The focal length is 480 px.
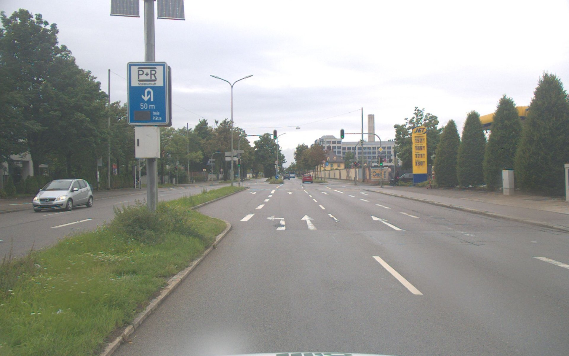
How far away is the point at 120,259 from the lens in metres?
7.49

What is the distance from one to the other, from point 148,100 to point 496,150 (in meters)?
24.8

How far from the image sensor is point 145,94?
469 inches

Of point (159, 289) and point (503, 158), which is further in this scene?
point (503, 158)

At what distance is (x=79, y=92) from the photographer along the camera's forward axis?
37.6 m

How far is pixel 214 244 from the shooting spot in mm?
10006

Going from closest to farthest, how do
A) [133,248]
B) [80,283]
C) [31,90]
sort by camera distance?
[80,283] → [133,248] → [31,90]

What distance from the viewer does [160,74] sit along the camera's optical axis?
1194 centimetres

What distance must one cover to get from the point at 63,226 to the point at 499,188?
83.5 ft

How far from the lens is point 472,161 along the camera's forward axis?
34995mm

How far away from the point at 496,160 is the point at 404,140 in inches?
939

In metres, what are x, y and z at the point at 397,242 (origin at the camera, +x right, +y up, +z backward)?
(2.53, -1.50, -11.14)

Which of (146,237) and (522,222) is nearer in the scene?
(146,237)

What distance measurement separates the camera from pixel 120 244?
339 inches

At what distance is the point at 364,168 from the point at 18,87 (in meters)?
52.4

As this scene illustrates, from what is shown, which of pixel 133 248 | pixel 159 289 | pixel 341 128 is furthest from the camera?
pixel 341 128

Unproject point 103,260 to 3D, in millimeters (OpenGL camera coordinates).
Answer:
(-2871, -1256, -7419)

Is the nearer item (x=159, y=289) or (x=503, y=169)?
(x=159, y=289)

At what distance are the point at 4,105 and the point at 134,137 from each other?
2518 cm

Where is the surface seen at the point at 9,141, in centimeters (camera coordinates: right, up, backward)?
(-2008, 231, -3434)

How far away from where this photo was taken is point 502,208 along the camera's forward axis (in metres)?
20.2

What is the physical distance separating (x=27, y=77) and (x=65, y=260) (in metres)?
35.5

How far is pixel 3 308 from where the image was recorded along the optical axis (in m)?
3.95
